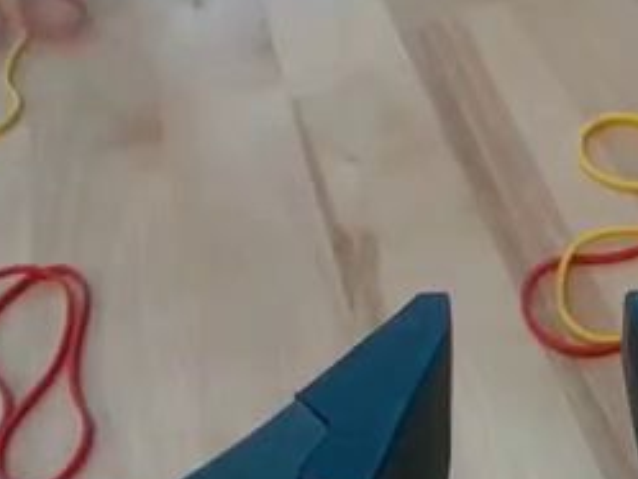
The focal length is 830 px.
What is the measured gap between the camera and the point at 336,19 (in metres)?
0.334

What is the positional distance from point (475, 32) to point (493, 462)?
173 mm

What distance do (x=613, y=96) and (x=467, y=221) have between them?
7.4 cm

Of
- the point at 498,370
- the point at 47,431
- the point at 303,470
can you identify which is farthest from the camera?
the point at 47,431

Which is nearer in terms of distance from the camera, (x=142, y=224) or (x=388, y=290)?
(x=388, y=290)

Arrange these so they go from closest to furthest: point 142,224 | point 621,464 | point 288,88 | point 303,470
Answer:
point 303,470 < point 621,464 < point 142,224 < point 288,88

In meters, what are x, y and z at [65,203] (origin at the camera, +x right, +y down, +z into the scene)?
(-0.083, -0.013, 0.298)

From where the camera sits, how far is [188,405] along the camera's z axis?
0.777 feet

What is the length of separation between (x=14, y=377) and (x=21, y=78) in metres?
0.142

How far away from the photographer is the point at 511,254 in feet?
0.800

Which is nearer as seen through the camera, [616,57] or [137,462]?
[137,462]

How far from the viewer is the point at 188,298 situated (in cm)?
26.0

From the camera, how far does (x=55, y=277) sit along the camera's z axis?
27.6 cm

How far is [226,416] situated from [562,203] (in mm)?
117

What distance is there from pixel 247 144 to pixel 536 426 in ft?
0.475

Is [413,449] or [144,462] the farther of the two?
[144,462]

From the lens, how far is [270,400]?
0.232 metres

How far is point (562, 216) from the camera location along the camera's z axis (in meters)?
0.248

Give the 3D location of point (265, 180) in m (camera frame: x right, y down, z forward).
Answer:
(-0.017, -0.020, 0.285)

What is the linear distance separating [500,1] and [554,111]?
68 millimetres

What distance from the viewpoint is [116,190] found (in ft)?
0.972

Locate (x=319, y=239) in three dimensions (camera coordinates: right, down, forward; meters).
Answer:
(0.001, 0.000, 0.264)

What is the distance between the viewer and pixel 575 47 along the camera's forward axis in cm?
29.5
